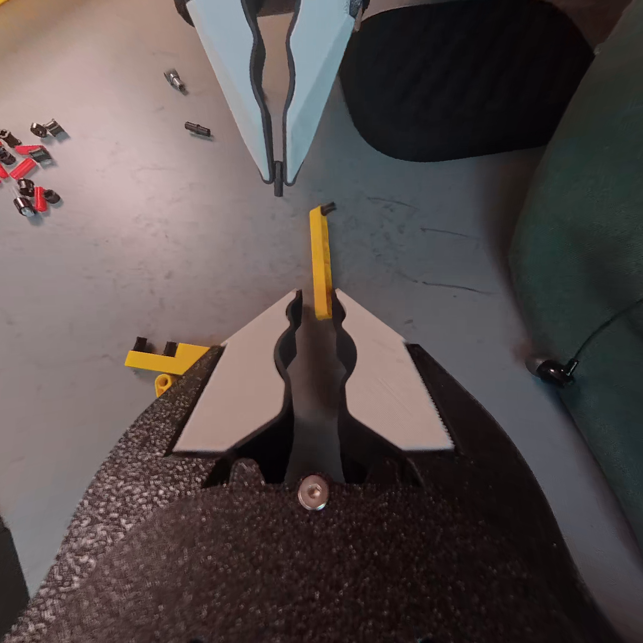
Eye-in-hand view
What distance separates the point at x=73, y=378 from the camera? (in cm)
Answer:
14.3 centimeters.
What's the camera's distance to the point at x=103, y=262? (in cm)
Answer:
16.0 centimeters.
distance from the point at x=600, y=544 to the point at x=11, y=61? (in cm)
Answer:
47.2 centimeters.
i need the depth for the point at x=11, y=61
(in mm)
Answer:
196 millimeters.
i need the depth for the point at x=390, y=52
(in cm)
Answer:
18.7 centimeters.
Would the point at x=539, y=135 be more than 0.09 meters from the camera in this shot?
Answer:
Yes.
